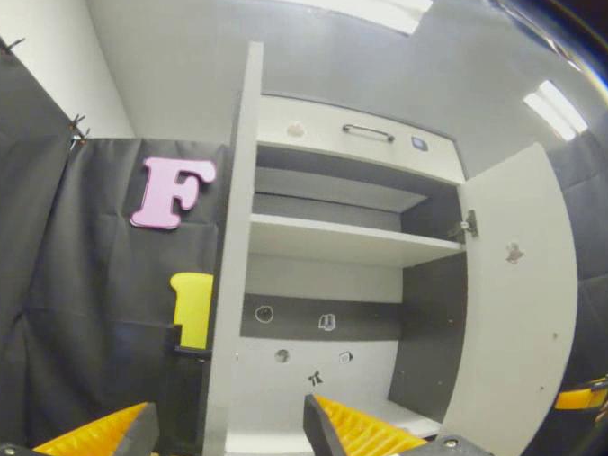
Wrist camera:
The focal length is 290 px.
From the camera, how far is the shoe cabinet at <348, 292>? 613 millimeters.
Compare the depth of the spot at pixel <260, 362> and the spot at pixel <212, 85>. Which is farther? The spot at pixel <212, 85>, it's more distant.
Say the depth of the spot at pixel <50, 450>. 44 millimeters.
Estimate how far from the lens the spot at pixel <437, 160> is. Close to 448 millimeters.
